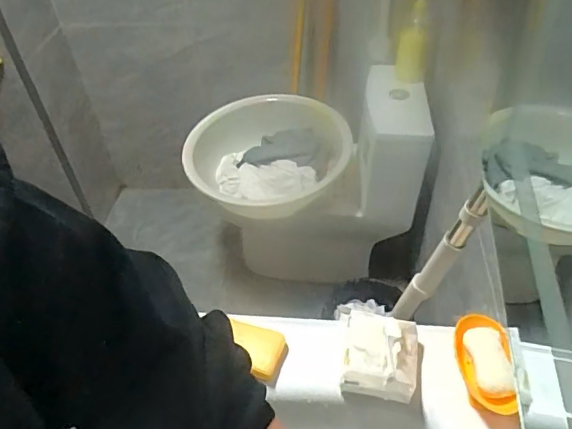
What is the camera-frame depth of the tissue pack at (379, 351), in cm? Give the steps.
Opposite edges: (379, 315), (379, 398)
Actual span parallel to the image plane ≈ 10.5 cm
Span in the image = 398 - 315 = 83 px
Focal length ≈ 500 px
Depth = focal length × actual span / span in the image = 500 × 10.5 / 83 = 63.3 cm
